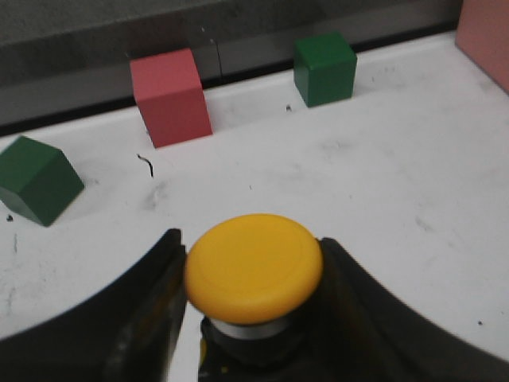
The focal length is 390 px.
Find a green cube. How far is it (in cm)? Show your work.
Location: (40, 182)
Edges: (7, 206), (62, 152)
Apparent size = sqrt((62 - 7)^2 + (206 - 152)^2) = 77 px
Physical size: about 6.8 cm
Distance from the camera = focal length * physical size / apparent size = 390 * 6.8 / 77 = 34.4 cm
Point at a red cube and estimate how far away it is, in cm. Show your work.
Location: (167, 85)
Edges: (159, 55), (180, 141)
Apparent size = sqrt((180 - 159)^2 + (141 - 55)^2) = 89 px
Physical size: about 8.7 cm
Distance from the camera = focal length * physical size / apparent size = 390 * 8.7 / 89 = 38.1 cm
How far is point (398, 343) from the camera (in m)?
0.07
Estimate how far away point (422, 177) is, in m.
0.35
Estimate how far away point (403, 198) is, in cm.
33.4
